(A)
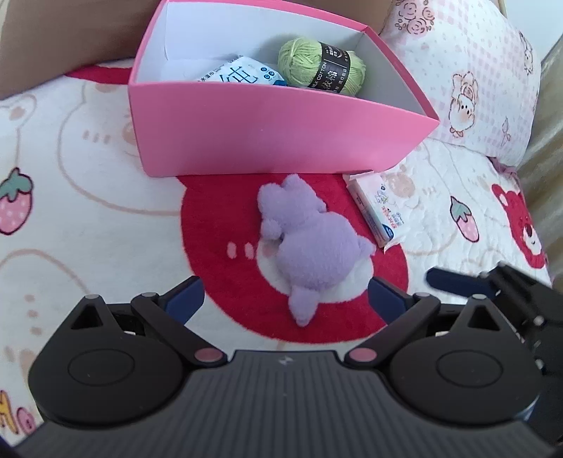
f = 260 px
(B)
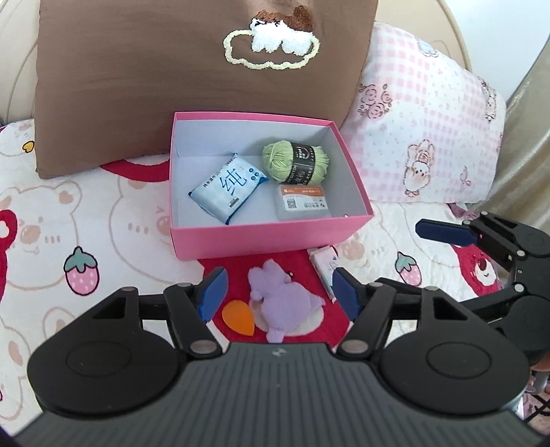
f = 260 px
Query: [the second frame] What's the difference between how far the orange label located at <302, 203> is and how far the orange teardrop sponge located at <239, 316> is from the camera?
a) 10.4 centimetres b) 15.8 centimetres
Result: a) 10.4 centimetres
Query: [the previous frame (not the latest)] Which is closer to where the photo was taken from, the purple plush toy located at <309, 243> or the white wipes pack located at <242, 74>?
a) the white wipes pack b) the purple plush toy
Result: b) the purple plush toy
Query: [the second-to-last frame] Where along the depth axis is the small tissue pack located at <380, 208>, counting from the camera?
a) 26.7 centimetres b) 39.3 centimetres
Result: a) 26.7 centimetres
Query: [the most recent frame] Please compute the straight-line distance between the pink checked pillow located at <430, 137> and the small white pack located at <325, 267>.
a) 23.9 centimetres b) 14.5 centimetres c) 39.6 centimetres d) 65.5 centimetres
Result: c) 39.6 centimetres
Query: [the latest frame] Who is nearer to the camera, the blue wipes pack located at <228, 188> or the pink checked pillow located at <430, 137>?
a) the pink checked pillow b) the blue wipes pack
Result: b) the blue wipes pack
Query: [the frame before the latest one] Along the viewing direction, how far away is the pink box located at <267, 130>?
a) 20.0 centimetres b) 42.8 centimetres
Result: a) 20.0 centimetres
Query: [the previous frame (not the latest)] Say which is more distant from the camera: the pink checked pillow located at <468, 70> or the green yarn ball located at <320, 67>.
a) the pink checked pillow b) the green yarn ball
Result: a) the pink checked pillow
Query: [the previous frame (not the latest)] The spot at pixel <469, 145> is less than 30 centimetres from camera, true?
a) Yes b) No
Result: b) No
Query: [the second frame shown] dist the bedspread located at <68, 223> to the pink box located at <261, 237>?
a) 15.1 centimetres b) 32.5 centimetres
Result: b) 32.5 centimetres
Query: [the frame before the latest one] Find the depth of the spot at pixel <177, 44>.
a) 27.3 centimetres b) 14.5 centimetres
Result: a) 27.3 centimetres
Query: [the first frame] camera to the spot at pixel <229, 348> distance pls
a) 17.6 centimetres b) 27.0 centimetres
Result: a) 17.6 centimetres
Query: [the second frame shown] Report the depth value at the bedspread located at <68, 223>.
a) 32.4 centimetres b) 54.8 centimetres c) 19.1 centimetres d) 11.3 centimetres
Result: a) 32.4 centimetres
